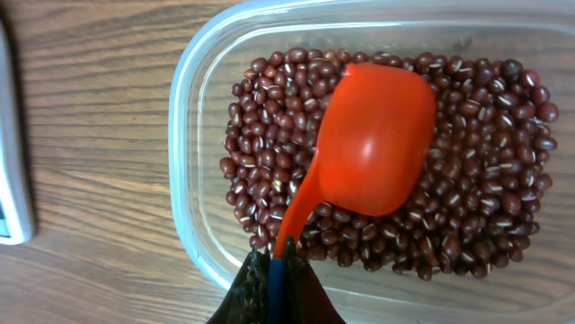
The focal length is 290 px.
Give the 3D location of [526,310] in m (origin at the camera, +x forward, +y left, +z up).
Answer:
(0.158, -0.132, -0.081)

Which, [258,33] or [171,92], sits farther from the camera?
[171,92]

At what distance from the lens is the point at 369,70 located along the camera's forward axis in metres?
0.112

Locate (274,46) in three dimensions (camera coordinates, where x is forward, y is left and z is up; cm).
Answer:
(16.7, 0.6, 6.6)

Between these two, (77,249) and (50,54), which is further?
(77,249)

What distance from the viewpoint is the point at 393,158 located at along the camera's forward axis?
0.335 ft

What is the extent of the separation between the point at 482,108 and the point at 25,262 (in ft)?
1.148

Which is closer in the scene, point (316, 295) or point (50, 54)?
point (316, 295)

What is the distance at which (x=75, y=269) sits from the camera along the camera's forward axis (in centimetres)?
23.8

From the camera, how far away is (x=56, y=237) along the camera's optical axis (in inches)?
9.35

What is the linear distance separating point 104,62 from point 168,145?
0.074 m

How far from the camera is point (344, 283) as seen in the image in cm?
17.6

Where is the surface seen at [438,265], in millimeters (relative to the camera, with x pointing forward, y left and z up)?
(117, -62, -43)

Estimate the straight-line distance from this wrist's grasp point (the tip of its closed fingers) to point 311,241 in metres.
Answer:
0.034

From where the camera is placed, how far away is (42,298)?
253mm

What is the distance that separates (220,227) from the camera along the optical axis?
0.648ft

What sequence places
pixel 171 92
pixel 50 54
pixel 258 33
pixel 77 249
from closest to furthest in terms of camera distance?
pixel 258 33
pixel 171 92
pixel 50 54
pixel 77 249

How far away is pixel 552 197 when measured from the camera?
14.7 centimetres

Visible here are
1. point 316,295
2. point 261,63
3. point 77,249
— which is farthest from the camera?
point 77,249

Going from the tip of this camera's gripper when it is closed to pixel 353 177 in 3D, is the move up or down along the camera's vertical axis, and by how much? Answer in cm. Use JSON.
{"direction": "up", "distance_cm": 2.9}

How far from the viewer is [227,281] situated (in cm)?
19.7

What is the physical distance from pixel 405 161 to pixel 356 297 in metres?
0.109

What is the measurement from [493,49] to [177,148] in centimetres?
18.6

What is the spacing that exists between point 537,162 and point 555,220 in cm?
6.3

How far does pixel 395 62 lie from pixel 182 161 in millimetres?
138

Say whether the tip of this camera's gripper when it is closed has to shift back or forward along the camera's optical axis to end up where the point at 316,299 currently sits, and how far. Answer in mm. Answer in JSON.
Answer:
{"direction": "back", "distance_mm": 32}

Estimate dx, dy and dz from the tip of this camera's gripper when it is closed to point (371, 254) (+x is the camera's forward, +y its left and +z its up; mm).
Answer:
(27, -36, -4)
